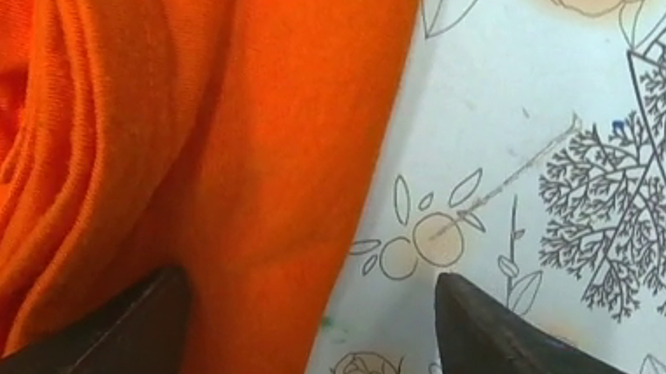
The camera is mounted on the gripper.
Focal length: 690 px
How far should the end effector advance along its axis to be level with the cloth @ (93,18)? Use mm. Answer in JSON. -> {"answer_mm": 22}
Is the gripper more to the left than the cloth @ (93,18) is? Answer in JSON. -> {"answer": false}
